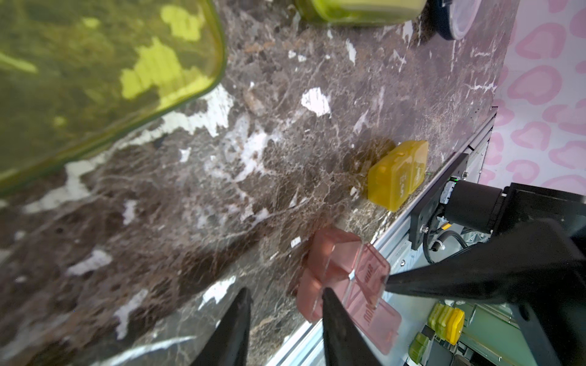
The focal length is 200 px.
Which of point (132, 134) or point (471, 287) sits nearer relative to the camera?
point (132, 134)

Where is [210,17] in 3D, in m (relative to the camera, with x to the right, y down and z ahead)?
(-0.027, -0.056, 0.074)

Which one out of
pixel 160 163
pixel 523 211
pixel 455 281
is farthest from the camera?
pixel 523 211

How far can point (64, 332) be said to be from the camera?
7.1 centimetres

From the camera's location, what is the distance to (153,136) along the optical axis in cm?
7.3

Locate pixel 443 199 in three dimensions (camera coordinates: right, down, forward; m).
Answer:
(0.233, 0.024, 0.302)

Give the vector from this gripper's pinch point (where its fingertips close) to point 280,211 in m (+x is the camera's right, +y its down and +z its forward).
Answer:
(-0.003, -0.034, 0.026)

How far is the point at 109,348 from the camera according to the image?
0.08 m

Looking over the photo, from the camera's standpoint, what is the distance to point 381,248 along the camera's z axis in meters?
0.24

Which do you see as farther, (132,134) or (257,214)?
(257,214)

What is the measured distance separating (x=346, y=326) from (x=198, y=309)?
2.91 inches

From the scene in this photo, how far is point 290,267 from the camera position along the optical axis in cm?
14.1

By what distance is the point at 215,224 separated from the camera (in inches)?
3.83

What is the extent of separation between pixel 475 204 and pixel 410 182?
0.610 feet

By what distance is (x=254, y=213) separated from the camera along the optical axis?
110mm

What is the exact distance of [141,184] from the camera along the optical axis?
7.4cm

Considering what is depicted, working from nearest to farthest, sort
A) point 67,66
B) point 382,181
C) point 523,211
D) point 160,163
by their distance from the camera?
1. point 67,66
2. point 160,163
3. point 382,181
4. point 523,211

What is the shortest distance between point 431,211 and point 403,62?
22.1 cm

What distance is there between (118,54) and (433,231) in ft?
1.33

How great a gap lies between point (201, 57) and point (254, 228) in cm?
7.7

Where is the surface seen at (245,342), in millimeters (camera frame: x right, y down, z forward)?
(-17, 62, 85)

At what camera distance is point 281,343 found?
159 mm

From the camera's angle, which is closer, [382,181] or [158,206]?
[158,206]

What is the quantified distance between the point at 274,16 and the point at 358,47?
0.210 ft

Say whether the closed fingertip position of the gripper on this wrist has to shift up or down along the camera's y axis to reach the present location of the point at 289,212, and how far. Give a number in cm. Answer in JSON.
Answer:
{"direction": "up", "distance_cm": 3.3}

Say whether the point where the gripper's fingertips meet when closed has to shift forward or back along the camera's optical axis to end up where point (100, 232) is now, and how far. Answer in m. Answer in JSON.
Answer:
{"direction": "back", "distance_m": 0.025}

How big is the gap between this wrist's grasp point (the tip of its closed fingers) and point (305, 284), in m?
0.05
